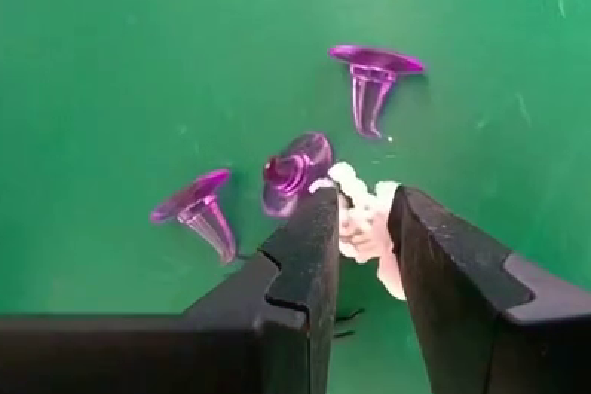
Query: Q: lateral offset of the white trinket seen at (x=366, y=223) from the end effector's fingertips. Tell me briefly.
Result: From here, 0.3 cm to the left.
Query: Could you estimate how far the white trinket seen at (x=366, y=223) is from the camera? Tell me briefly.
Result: About 10.9 cm.
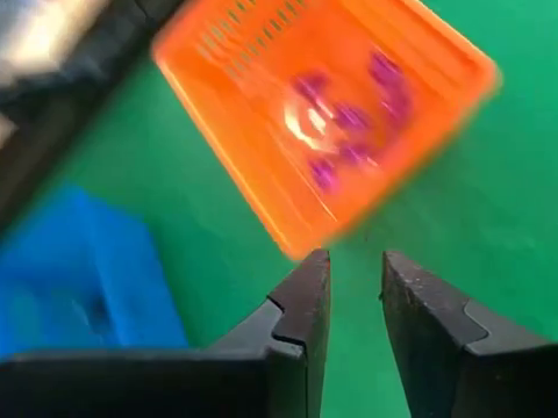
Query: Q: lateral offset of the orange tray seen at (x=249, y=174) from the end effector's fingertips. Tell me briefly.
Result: From here, 4.9 cm to the left.
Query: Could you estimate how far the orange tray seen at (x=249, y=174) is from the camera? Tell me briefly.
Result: About 18.4 cm.
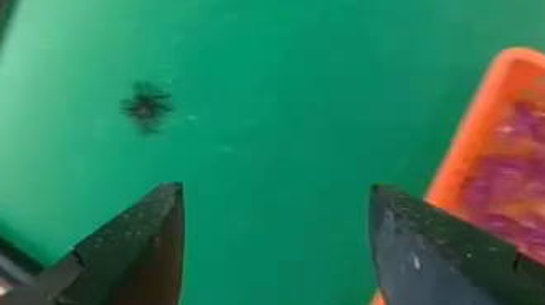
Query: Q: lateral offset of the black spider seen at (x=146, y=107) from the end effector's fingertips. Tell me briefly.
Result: From here, 6.4 cm to the left.
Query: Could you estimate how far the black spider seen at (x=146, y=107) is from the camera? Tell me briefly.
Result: About 34.0 cm.
